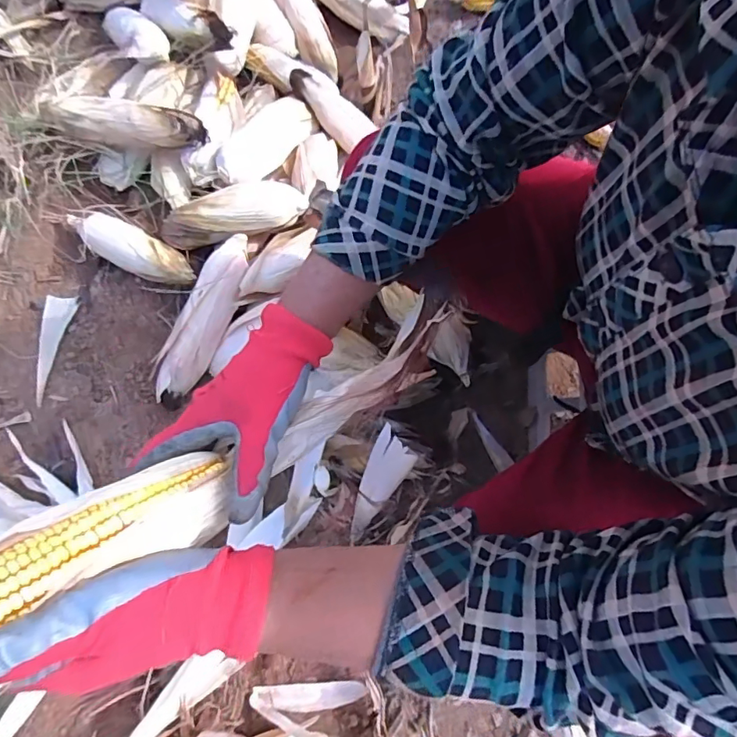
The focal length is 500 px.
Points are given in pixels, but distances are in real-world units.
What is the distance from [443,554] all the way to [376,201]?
0.239m

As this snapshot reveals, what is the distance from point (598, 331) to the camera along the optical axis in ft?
1.177

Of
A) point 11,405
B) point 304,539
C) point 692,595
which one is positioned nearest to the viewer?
point 692,595

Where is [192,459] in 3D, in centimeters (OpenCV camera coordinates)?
(-11.7, 6.1, 34.1)

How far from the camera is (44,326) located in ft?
2.694

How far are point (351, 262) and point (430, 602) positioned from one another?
225 millimetres

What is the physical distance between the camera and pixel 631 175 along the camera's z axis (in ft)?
0.947

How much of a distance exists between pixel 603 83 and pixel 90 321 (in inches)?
30.94

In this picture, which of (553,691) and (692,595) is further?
(553,691)

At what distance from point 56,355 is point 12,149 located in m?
0.338

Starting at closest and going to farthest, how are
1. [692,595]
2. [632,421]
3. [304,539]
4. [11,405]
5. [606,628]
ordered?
[692,595], [606,628], [632,421], [304,539], [11,405]

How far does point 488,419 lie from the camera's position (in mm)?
754

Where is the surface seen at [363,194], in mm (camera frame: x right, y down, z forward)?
(-3, -124, 356)

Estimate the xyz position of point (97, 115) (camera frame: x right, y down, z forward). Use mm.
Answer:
(-401, -376, 760)

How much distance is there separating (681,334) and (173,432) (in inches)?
12.47

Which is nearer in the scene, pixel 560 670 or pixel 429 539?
pixel 560 670

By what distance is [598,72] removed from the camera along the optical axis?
0.897 ft

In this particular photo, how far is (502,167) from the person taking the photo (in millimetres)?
363

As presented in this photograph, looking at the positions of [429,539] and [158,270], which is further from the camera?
[158,270]

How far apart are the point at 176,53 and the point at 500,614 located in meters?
0.920

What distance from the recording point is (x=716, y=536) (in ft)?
0.748

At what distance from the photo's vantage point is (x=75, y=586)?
0.261 m

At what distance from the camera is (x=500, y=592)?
0.283m
